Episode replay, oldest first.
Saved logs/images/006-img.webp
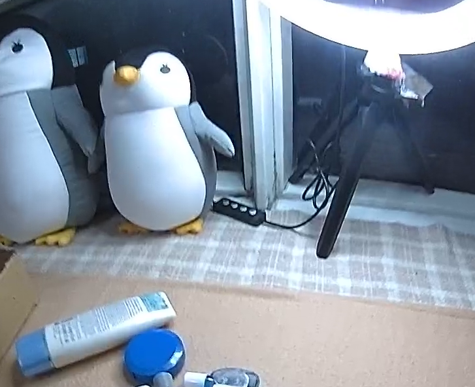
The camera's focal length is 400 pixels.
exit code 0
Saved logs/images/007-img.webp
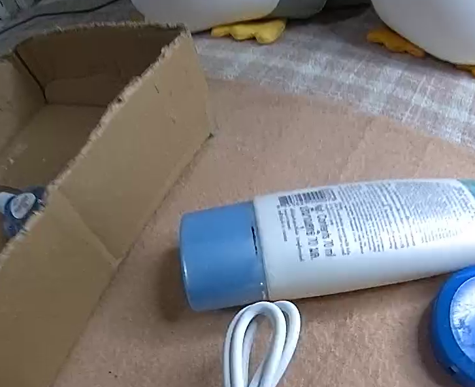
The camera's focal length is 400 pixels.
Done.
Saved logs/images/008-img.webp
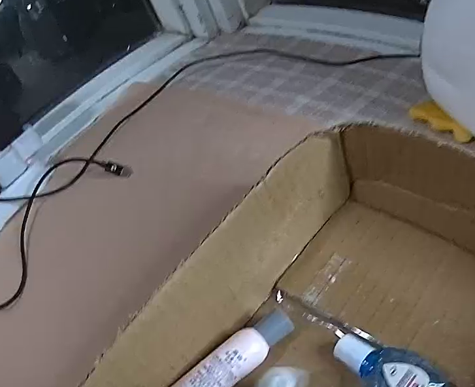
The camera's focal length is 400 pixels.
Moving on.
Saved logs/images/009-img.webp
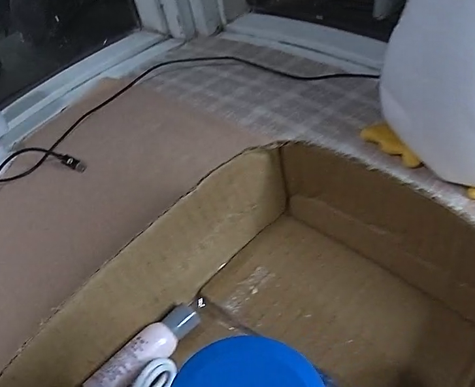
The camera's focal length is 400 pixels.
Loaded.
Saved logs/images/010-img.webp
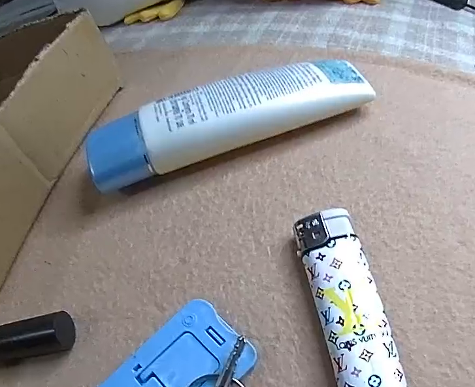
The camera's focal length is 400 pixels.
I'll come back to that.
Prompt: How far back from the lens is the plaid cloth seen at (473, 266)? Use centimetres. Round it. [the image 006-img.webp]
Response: About 39 cm

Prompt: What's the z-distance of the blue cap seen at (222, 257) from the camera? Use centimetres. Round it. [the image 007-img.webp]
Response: About 14 cm

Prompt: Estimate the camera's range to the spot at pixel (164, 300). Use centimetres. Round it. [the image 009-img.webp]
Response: About 21 cm

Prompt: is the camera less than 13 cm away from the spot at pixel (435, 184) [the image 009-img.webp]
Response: No

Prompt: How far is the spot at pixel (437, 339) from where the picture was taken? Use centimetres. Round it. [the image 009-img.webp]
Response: About 18 cm

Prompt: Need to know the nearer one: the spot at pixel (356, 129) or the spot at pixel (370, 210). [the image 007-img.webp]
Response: The spot at pixel (370, 210)

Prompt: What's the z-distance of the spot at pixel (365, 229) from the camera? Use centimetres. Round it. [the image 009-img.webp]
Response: About 22 cm

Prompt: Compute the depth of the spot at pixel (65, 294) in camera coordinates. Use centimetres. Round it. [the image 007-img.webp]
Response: About 15 cm

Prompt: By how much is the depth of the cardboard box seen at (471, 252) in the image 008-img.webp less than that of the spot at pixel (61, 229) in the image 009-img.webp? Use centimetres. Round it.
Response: 11 cm

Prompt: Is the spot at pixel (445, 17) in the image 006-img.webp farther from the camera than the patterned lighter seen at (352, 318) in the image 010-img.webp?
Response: Yes

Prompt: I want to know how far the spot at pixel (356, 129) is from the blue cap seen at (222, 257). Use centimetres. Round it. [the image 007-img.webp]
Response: About 12 cm

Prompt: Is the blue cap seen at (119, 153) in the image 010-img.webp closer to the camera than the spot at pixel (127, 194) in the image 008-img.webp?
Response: Yes

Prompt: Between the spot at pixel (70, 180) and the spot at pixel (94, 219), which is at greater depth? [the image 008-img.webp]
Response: The spot at pixel (70, 180)

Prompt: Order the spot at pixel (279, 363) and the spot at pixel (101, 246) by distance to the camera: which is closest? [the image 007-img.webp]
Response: The spot at pixel (279, 363)

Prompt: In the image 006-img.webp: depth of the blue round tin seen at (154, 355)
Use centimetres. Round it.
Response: About 29 cm

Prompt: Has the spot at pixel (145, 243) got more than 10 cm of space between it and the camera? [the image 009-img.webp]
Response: Yes

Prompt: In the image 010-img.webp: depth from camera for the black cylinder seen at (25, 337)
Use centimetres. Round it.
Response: About 15 cm

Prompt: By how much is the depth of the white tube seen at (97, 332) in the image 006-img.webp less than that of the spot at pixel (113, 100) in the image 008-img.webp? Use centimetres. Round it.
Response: 20 cm

